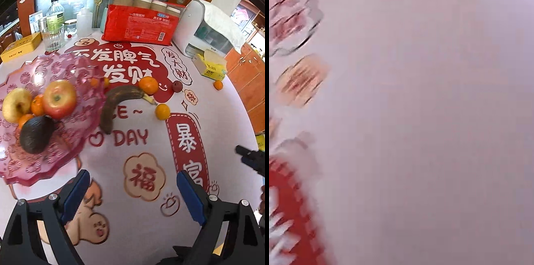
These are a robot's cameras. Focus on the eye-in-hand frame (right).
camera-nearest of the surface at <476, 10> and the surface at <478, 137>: the surface at <478, 137>
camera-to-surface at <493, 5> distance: 260 millimetres
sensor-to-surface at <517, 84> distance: 216 millimetres
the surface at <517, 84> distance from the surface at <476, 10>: 89 millimetres
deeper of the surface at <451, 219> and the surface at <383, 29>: the surface at <383, 29>
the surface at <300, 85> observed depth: 270 millimetres
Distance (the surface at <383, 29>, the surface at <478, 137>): 141 millimetres
